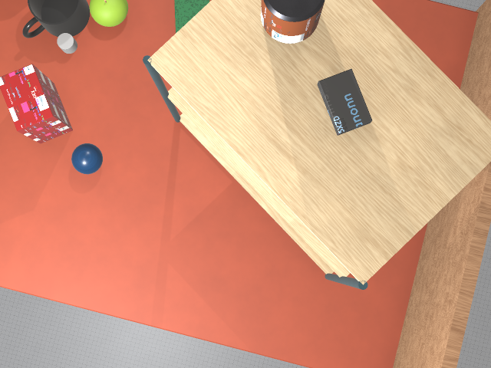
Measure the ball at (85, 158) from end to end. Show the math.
Actual span ≈ 5.3 cm
Edge pixels: (71, 158), (102, 158)
Apparent span = 102 - 71 = 31 px
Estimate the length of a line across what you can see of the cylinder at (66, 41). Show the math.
Actual span ≈ 3.9 cm
Edge pixels: (60, 34), (74, 52)
Apparent span = sqrt((74 - 60)^2 + (52 - 34)^2) = 23 px
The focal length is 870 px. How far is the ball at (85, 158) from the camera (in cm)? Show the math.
Distance = focal length * actual span / apparent span = 870 * 5.3 / 31 = 148.7 cm
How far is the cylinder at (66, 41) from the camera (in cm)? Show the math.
Distance = focal length * actual span / apparent span = 870 * 3.9 / 23 = 147.5 cm
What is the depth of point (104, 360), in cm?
238.5
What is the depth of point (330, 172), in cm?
108.3
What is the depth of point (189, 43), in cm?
109.7
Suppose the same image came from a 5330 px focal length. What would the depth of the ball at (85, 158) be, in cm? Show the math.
Distance = focal length * actual span / apparent span = 5330 * 5.3 / 31 = 911.3 cm
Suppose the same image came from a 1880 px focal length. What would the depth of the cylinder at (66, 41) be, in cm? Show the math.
Distance = focal length * actual span / apparent span = 1880 * 3.9 / 23 = 318.8 cm
